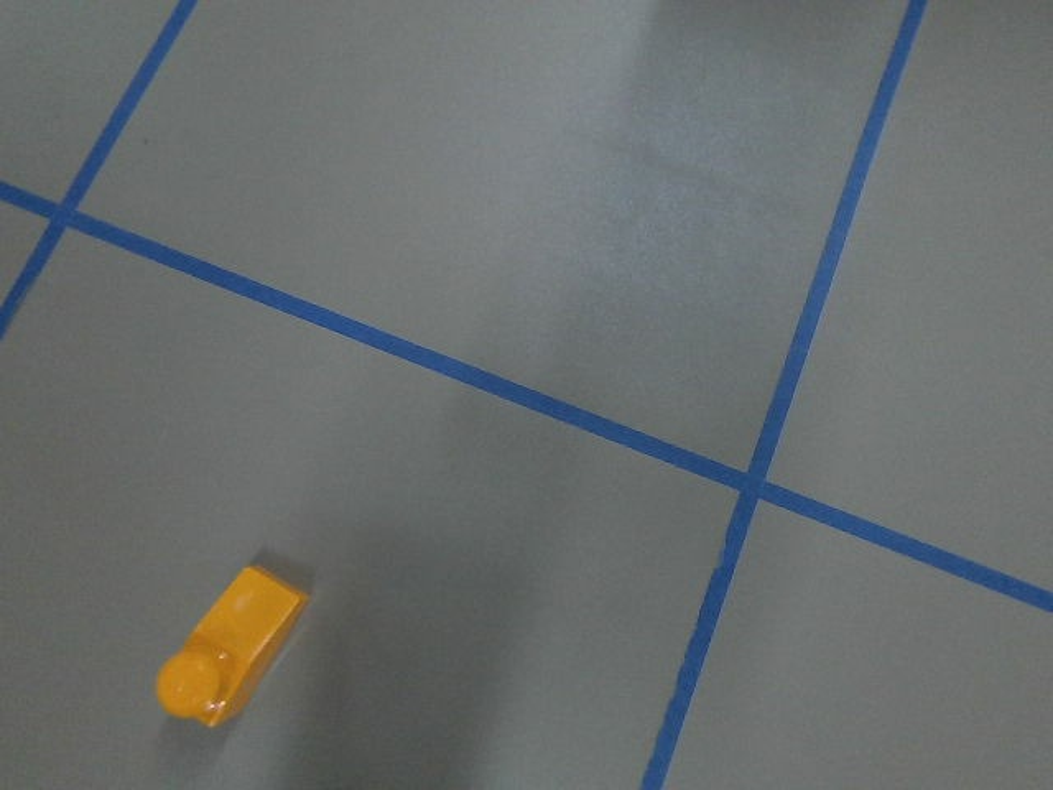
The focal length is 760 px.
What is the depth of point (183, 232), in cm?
41.5
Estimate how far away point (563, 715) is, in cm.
36.9
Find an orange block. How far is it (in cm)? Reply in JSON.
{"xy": [206, 682], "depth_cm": 32.0}
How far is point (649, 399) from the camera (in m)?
0.403
